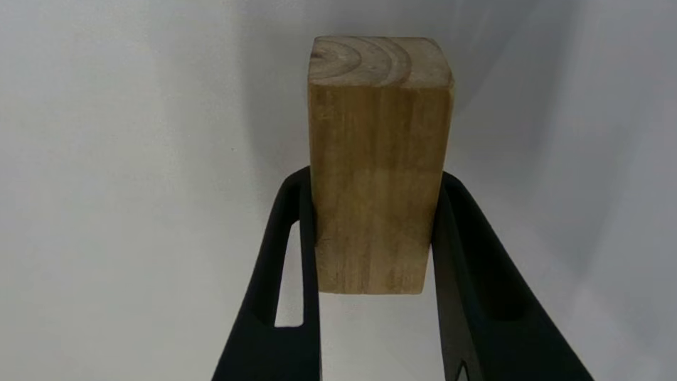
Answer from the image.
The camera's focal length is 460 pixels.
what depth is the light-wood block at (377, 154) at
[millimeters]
95 millimeters
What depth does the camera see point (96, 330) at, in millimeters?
187 millimeters
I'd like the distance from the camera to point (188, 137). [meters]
0.136 meters
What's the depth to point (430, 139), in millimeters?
94 millimeters
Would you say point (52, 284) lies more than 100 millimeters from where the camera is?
Yes
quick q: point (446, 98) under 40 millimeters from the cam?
No
